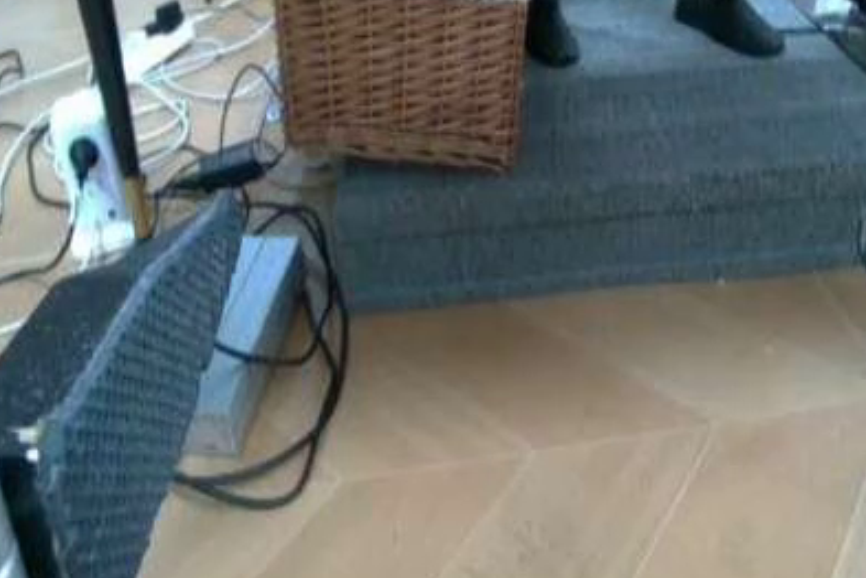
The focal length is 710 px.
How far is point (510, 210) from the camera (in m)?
0.87
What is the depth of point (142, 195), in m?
1.01
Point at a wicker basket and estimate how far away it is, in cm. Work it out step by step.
Location: (402, 65)
Endpoints: (280, 58), (522, 76)
Span in the image = √((522 − 280)² + (76 − 58)²) = 243 px
Real span ≈ 29.0 cm
Distance from the camera = focal length × real span ÷ span in the image = 710 × 29.0 ÷ 243 = 84.7 cm
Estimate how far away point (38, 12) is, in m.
1.79
